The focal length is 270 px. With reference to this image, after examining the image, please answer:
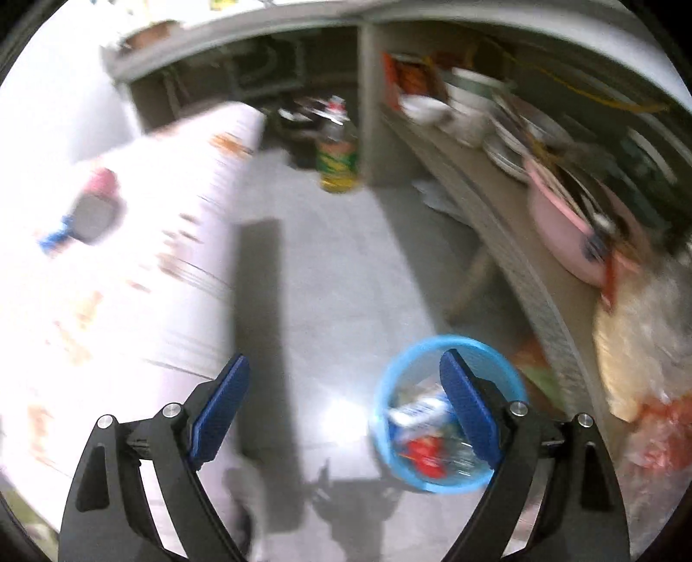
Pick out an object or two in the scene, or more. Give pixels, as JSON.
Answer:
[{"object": "blue bin", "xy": [450, 415]}]

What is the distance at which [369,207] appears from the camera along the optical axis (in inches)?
37.27

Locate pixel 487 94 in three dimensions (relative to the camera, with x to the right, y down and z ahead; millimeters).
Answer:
(345, -455, 441)

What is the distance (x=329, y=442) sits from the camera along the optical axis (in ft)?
1.65

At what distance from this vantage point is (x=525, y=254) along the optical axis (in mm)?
314

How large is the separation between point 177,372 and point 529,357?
602 millimetres

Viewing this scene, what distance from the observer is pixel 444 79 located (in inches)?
24.93

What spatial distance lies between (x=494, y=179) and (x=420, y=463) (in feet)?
1.74

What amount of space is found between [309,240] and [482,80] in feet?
2.32

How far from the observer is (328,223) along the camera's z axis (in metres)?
0.90

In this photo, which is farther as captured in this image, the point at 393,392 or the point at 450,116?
the point at 450,116

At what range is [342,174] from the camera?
0.94m

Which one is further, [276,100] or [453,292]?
[276,100]

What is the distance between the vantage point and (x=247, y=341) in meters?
0.65

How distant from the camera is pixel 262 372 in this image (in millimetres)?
601

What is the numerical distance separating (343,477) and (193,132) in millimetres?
738

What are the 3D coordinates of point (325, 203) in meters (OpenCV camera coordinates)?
(-0.064, -0.309, 0.970)

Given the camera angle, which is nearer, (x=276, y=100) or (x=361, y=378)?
(x=361, y=378)
